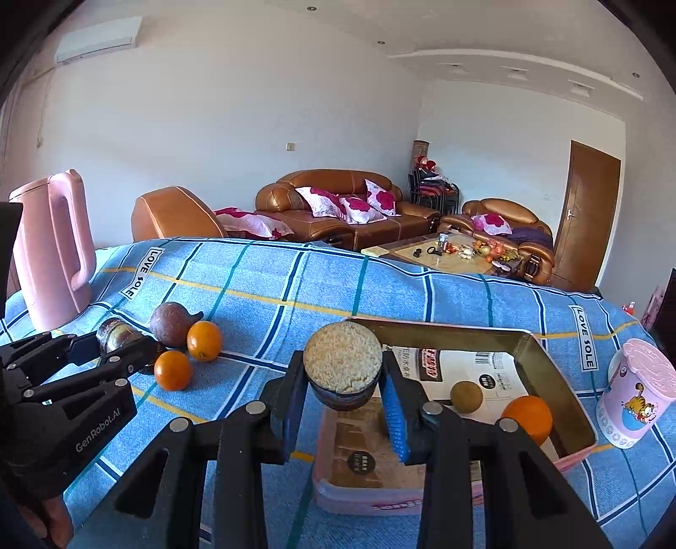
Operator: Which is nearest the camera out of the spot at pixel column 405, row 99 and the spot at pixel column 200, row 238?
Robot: The spot at pixel column 200, row 238.
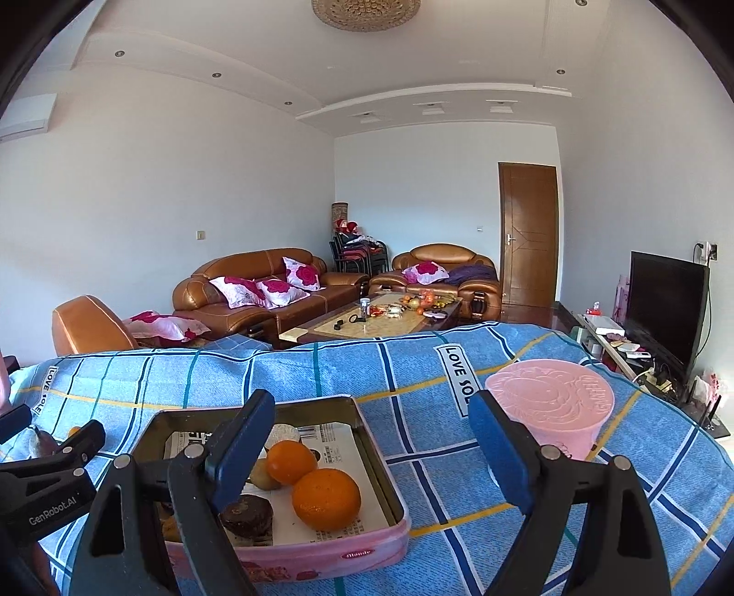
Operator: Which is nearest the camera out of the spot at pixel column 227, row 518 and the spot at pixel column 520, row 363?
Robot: The spot at pixel column 227, row 518.
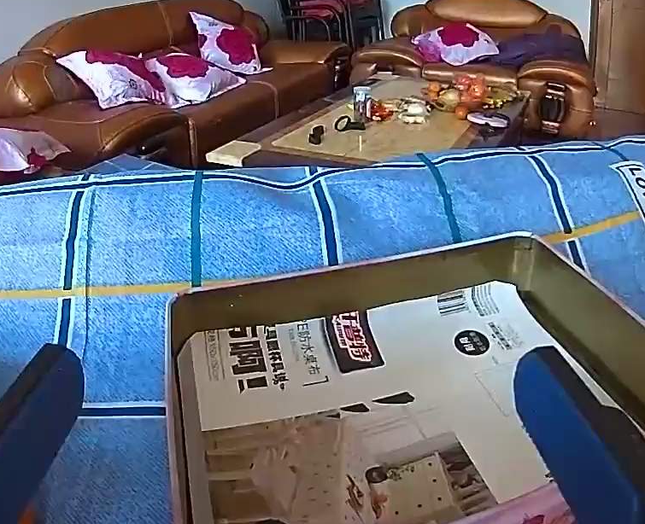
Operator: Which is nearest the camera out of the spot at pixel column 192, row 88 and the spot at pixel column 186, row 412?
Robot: The spot at pixel column 186, row 412.
